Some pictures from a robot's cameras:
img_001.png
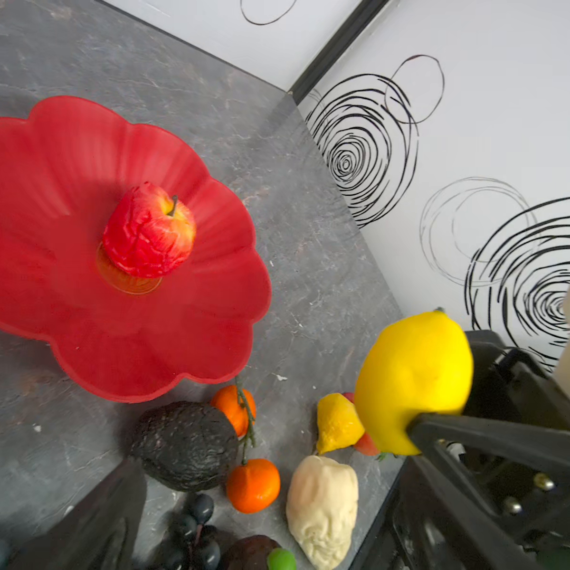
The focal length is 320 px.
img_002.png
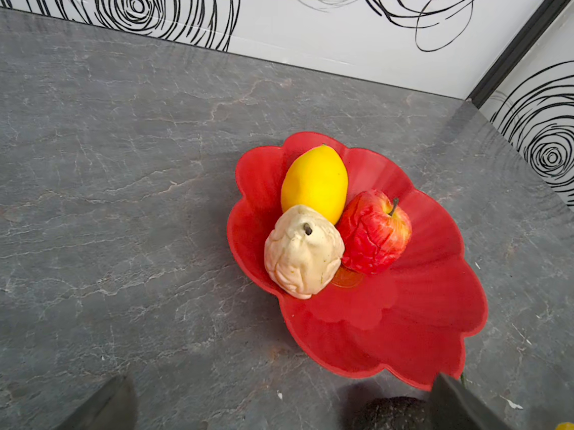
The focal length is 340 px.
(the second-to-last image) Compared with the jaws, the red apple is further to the left in the image.
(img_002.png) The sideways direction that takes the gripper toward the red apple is right.
